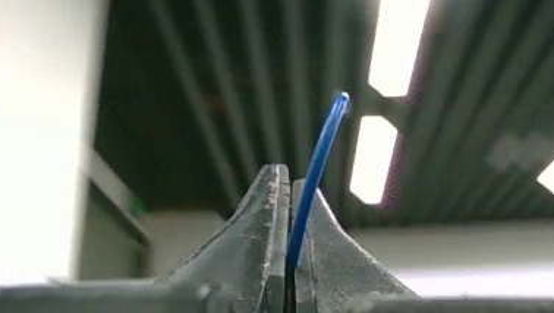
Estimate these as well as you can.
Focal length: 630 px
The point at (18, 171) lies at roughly 4 ft from the camera.
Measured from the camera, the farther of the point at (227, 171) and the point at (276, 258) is the point at (227, 171).
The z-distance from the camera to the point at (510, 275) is 13 ft.
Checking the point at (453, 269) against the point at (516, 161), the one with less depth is the point at (516, 161).
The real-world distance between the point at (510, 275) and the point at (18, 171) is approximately 11 ft.
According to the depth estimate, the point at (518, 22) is 7 ft from the camera.
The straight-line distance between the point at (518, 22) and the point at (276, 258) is 8 ft.
